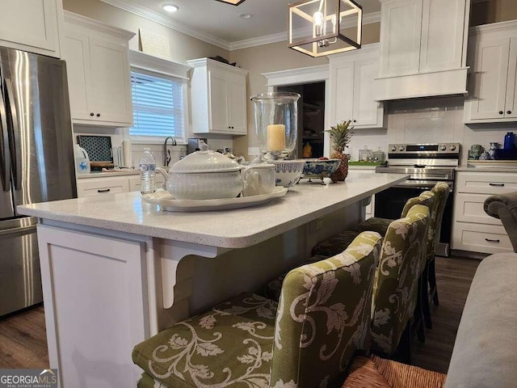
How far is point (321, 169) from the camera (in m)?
1.862
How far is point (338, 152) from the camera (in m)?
2.004
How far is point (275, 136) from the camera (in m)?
1.732
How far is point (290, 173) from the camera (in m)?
1.509
